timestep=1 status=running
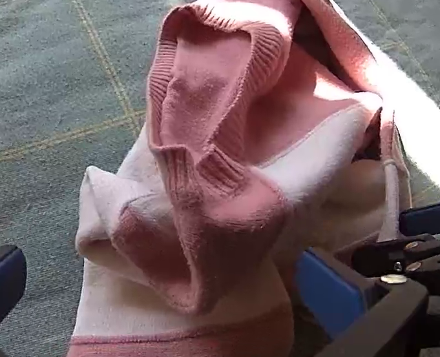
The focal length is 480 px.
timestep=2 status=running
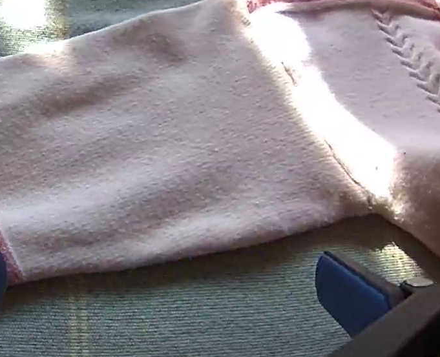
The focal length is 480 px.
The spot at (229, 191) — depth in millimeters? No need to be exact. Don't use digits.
two hundred thirty-two millimetres

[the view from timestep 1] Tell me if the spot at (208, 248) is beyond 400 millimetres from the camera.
no

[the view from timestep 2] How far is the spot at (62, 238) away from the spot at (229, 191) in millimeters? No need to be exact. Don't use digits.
eighty-two millimetres

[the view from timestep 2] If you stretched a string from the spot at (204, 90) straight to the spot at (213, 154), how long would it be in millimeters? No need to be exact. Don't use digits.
forty millimetres

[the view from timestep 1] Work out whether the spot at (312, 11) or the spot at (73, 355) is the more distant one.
the spot at (312, 11)

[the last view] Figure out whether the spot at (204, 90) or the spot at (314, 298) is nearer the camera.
the spot at (314, 298)

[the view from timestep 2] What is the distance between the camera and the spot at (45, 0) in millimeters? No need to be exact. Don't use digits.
two hundred sixty-two millimetres

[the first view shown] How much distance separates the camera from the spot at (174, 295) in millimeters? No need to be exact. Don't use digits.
two hundred forty-eight millimetres

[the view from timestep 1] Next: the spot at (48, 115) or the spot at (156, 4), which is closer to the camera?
the spot at (48, 115)

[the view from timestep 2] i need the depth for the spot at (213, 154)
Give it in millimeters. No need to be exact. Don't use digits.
two hundred thirty-nine millimetres

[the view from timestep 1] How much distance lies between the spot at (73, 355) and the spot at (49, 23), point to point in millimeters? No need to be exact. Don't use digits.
two hundred seventy-three millimetres

